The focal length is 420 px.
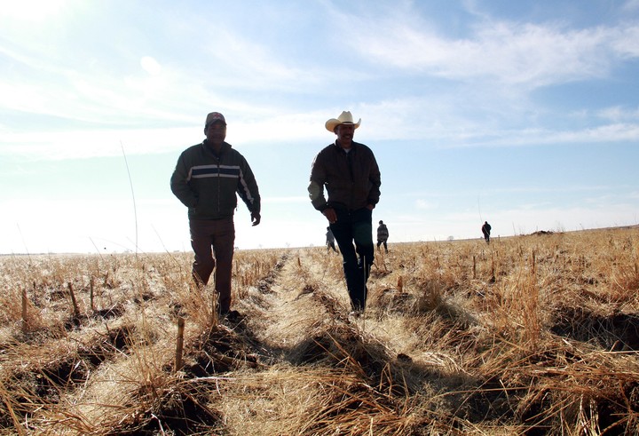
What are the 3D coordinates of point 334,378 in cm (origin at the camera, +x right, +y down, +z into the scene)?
(8, 85, 222)

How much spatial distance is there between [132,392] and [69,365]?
1050 millimetres

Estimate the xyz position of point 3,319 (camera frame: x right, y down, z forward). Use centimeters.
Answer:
(-326, 104, 434)

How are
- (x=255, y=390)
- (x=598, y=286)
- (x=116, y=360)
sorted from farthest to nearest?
(x=598, y=286)
(x=116, y=360)
(x=255, y=390)

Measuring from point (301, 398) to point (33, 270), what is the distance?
1054cm

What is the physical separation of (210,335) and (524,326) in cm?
224

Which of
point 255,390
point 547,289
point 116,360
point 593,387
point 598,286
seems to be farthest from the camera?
point 598,286

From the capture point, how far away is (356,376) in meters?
2.29

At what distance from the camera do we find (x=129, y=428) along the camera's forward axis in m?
1.88

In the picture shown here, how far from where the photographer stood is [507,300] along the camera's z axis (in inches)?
119

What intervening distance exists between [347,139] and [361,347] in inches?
106

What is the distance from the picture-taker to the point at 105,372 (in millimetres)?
2758

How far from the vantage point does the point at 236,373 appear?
2662mm

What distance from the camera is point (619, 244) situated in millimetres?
8836

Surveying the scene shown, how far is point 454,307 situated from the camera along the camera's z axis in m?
4.05

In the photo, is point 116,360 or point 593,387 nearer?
point 593,387

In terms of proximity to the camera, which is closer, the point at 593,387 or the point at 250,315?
the point at 593,387

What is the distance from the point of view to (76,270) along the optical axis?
10.1m

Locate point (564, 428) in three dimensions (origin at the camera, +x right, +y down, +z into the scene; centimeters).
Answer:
(109, 93, 187)

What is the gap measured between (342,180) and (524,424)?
3218mm

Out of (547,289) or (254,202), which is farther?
(254,202)

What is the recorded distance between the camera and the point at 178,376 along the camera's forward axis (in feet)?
7.59

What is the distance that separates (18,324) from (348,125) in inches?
154
